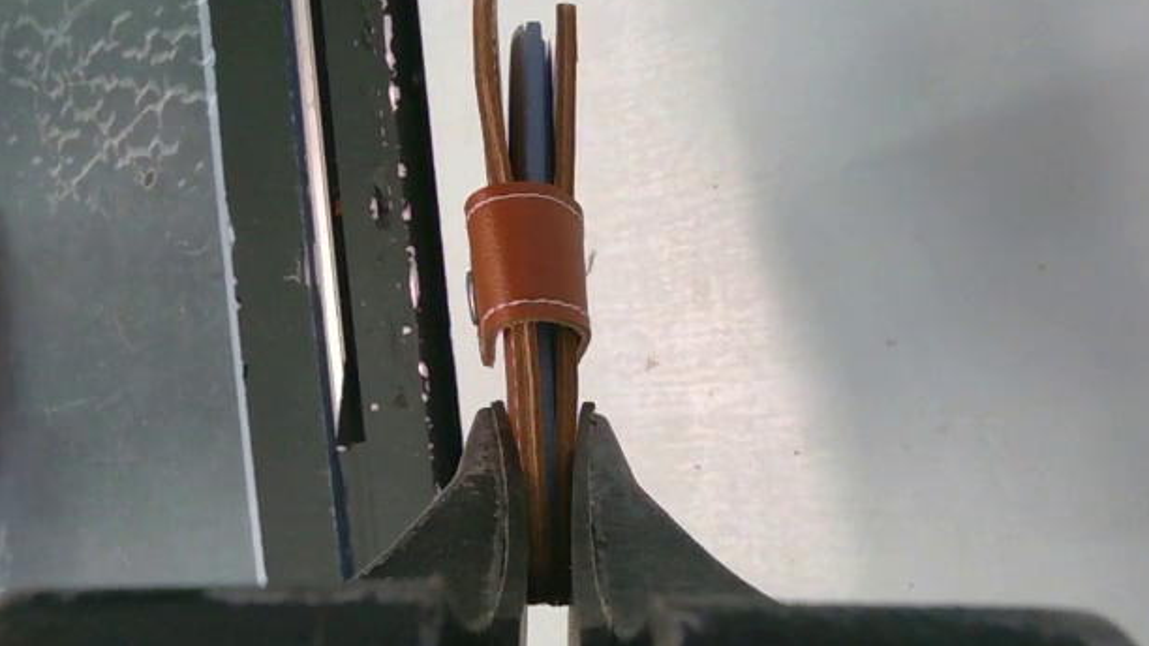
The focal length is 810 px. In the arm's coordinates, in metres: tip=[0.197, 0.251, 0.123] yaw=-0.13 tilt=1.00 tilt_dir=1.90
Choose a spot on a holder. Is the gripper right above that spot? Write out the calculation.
Holder: at (528, 261)
Spot straight below the gripper: (772, 381)
Offset right in the image ≈ 0.015 m, ignoring height (the point only appears left of the landing spot because of the viewpoint)
Offset up in the image ≈ 0.028 m
Image right, in the arm's axes = (cos(yaw), sin(yaw)) = (cos(-0.13), sin(-0.13)) = (0.992, -0.130)
Image up, in the arm's axes = (-sin(yaw), cos(yaw)) = (0.130, 0.992)
Move = offset right × image right + offset up × image up = 0.015 × (0.992, -0.130) + 0.028 × (0.130, 0.992) = (0.019, 0.026) m
Goal = tip + move = (0.197, 0.251) + (0.019, 0.026) = (0.216, 0.277) m
Length of the move = √(0.019² + 0.026²) = 0.032 m
Lined up (within 0.02 m)? 0.032 ≥ 0.02, so no
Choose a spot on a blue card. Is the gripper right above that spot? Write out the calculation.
Blue card: at (530, 92)
Spot straight below the gripper: (772, 381)
Offset right in the image ≈ 0.007 m, ignoring height (the point only appears left of the landing spot because of the viewpoint)
Offset up in the image ≈ 0.056 m
Image right, in the arm's axes = (cos(yaw), sin(yaw)) = (cos(-0.13), sin(-0.13)) = (0.992, -0.130)
Image up, in the arm's axes = (-sin(yaw), cos(yaw)) = (0.130, 0.992)
Move = offset right × image right + offset up × image up = 0.007 × (0.992, -0.130) + 0.056 × (0.130, 0.992) = (0.014, 0.055) m
Goal = tip + move = (0.197, 0.251) + (0.014, 0.055) = (0.211, 0.306) m
Length of the move = √(0.014² + 0.055²) = 0.057 m
Lined up (within 0.02 m)? 0.057 ≥ 0.02, so no
